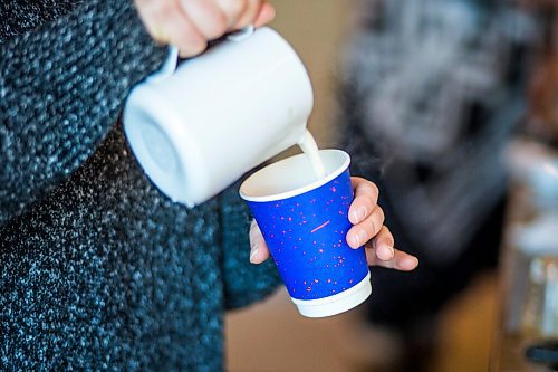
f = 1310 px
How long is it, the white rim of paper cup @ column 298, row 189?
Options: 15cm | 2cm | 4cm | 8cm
8cm
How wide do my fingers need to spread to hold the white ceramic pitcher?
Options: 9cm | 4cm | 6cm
9cm
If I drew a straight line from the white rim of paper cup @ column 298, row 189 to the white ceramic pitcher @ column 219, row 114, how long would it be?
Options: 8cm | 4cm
8cm
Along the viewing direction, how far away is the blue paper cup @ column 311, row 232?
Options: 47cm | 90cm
90cm
